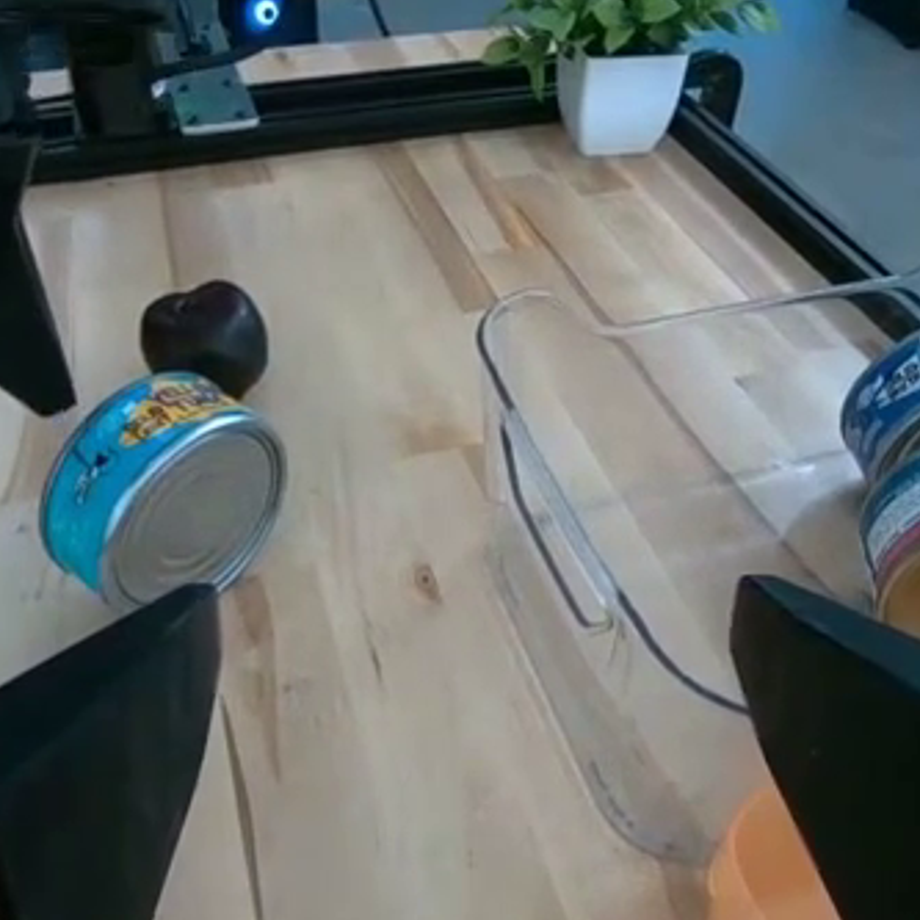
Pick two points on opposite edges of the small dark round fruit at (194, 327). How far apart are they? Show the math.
Real span ≈ 5.6 cm
Endpoints: (143, 311), (267, 350)
Span in pixels = sqrt((267 - 143)^2 + (350 - 311)^2) = 130 px
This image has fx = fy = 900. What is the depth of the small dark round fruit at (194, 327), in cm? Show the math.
Depth = focal length * real span / span in pixels = 900 * 5.6 / 130 = 38.8 cm
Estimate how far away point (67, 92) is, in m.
0.60
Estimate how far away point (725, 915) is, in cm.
22.0
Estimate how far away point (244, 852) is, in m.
0.28
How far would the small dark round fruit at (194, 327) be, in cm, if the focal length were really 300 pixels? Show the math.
Depth = focal length * real span / span in pixels = 300 * 5.6 / 130 = 12.9 cm
